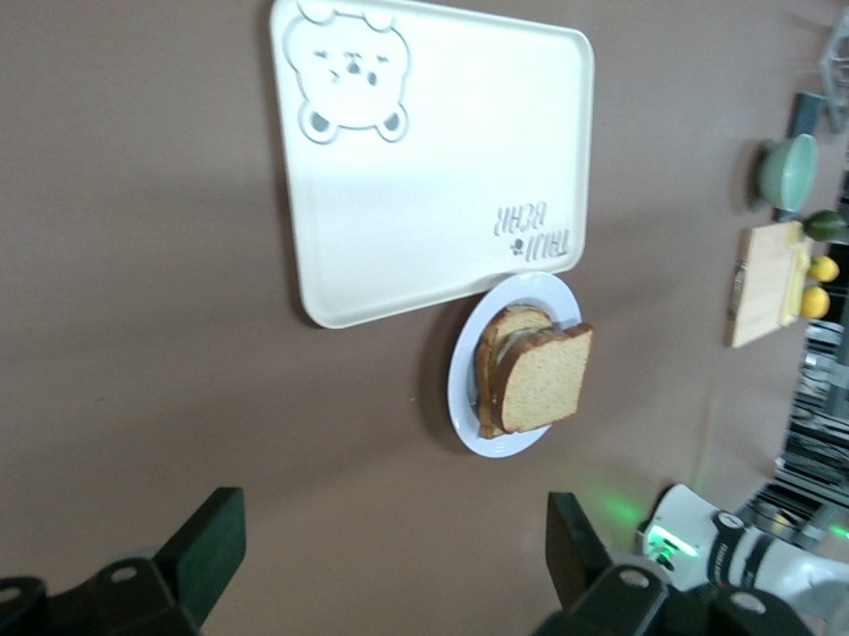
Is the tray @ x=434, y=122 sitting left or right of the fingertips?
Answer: Right for the tray @ x=434, y=122.
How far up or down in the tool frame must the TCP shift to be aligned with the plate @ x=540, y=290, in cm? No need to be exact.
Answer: The gripper should go 6 centimeters up.
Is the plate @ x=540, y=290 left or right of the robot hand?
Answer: Right!
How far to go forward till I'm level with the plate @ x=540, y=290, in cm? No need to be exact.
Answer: Estimated 42 centimeters.
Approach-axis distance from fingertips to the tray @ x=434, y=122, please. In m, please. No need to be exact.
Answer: The tray @ x=434, y=122 is 0.33 meters ahead.
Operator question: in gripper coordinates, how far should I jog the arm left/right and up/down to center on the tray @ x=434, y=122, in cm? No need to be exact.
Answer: You'd move 2 centimeters right and 22 centimeters up.
